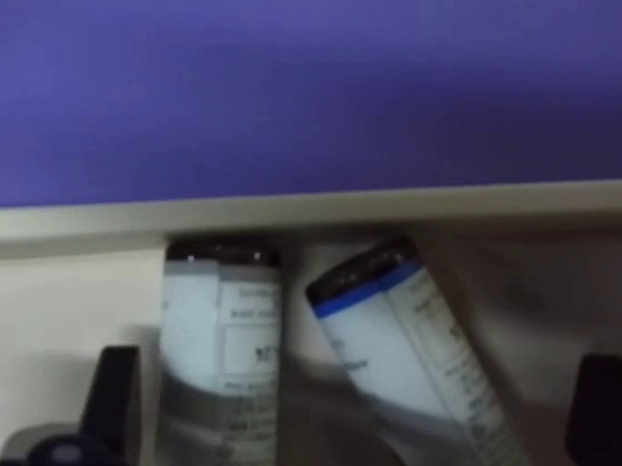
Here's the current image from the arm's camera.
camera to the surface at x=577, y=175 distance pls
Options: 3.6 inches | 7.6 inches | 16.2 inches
7.6 inches
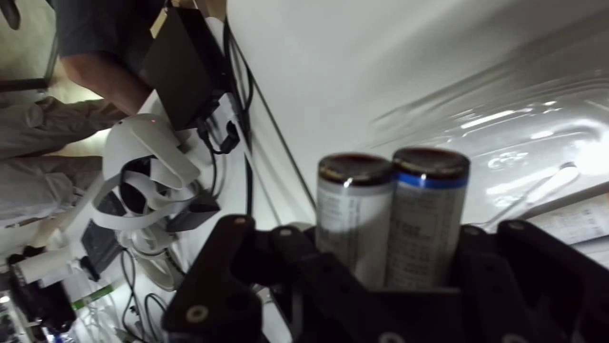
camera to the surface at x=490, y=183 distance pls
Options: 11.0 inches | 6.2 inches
11.0 inches
